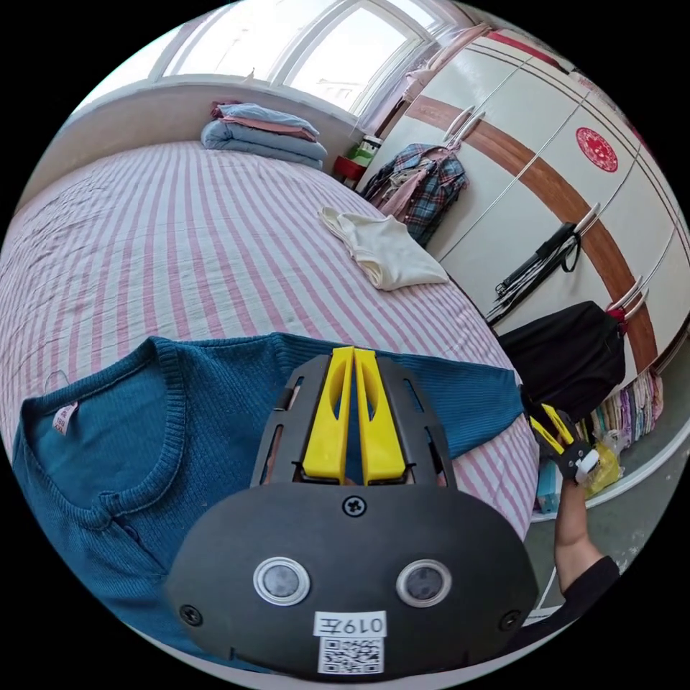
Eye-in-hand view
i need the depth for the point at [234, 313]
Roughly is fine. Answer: 0.28 metres
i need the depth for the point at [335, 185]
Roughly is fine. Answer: 0.85 metres
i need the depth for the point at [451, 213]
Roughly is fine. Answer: 1.29 metres
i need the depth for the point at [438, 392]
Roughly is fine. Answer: 0.37 metres
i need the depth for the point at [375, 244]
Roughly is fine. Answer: 0.57 metres
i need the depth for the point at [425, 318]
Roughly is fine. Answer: 0.51 metres
